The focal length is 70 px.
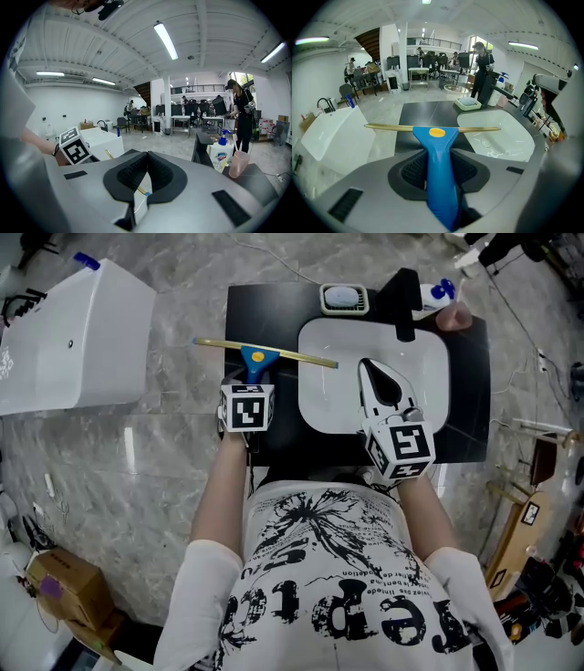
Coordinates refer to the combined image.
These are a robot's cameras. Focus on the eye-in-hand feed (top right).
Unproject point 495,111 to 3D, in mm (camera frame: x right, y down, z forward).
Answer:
(348, -23, 342)

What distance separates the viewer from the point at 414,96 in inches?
88.69

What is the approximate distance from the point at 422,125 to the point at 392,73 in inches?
104.20

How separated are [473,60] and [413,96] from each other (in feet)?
26.508

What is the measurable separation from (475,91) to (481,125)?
6.199 feet

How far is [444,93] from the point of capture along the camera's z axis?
2654mm

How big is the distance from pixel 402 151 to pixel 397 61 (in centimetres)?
338.3

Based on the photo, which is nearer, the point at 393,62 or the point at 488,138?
the point at 488,138

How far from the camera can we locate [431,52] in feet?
7.410

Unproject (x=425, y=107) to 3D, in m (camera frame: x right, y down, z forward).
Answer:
(-0.053, -0.034, 0.293)

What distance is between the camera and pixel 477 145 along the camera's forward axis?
17.9cm

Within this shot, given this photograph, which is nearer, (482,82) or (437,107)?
(437,107)

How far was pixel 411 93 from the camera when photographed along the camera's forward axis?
7.964 ft

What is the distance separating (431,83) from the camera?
3187mm

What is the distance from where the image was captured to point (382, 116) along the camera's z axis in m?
1.403

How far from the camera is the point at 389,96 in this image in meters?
2.157

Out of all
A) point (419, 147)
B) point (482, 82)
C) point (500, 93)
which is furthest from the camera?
point (482, 82)
